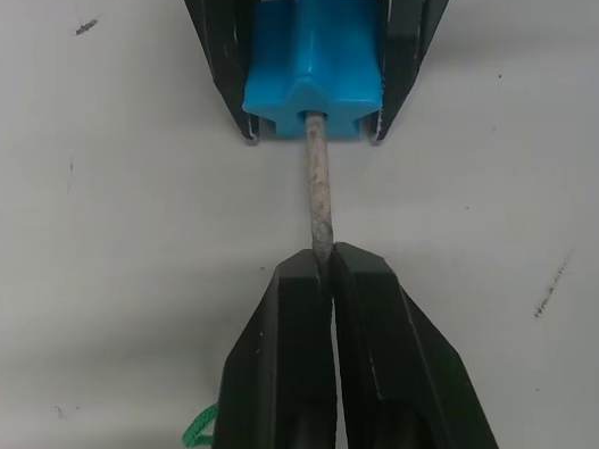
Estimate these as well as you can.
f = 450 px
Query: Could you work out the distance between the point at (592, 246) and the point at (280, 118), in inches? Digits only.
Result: 3.4
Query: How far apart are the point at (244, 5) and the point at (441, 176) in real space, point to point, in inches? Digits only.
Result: 2.6
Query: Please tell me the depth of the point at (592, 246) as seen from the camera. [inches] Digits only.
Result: 4.5
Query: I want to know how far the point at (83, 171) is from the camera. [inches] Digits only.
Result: 5.1
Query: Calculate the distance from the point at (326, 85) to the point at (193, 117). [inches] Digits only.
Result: 1.8
